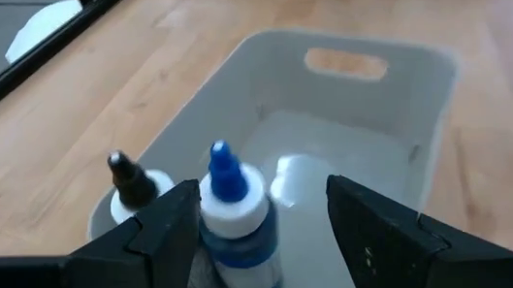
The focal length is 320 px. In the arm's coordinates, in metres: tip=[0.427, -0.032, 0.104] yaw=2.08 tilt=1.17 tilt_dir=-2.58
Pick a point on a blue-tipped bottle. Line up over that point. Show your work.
Blue-tipped bottle: at (235, 214)
Spot straight below the gripper: (264, 216)
Offset right in the picture ≈ -0.010 m
Offset up in the picture ≈ -0.002 m
Picture right, in the arm's axes = (cos(yaw), sin(yaw)) = (cos(2.08), sin(2.08)) = (-0.487, 0.873)
Picture up, in the arm's axes = (-sin(yaw), cos(yaw)) = (-0.873, -0.487)
Move = offset right * picture right + offset up * picture up = -0.010 * (-0.487, 0.873) + (-0.002) * (-0.873, -0.487) = (0.007, -0.008) m
Goal = tip + move = (0.427, -0.032) + (0.007, -0.008) = (0.434, -0.040) m
Length of the move = sqrt(0.007^2 + (-0.008)^2) = 0.011 m
Lined up before moving (within 0.02 m)? 0.011 < 0.02, so yes
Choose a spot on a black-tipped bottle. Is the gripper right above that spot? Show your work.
Black-tipped bottle: at (135, 185)
Spot straight below the gripper: (264, 216)
Offset right in the picture ≈ -0.045 m
Offset up in the picture ≈ 0.003 m
Picture right, in the arm's axes = (cos(yaw), sin(yaw)) = (cos(2.08), sin(2.08)) = (-0.487, 0.873)
Picture up, in the arm's axes = (-sin(yaw), cos(yaw)) = (-0.873, -0.487)
Move = offset right * picture right + offset up * picture up = -0.045 * (-0.487, 0.873) + 0.003 * (-0.873, -0.487) = (0.019, -0.041) m
Goal = tip + move = (0.427, -0.032) + (0.019, -0.041) = (0.446, -0.073) m
Length of the move = sqrt(0.019^2 + (-0.041)^2) = 0.045 m
Lined up (within 0.02 m)? 0.045 >= 0.02, so no
